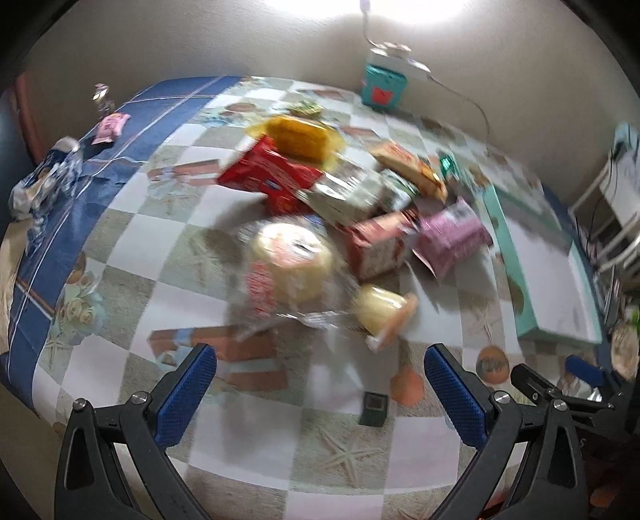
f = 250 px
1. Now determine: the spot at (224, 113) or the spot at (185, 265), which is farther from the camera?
spot at (224, 113)
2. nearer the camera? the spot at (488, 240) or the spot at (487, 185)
spot at (488, 240)
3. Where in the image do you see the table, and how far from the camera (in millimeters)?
(256, 436), 128 mm
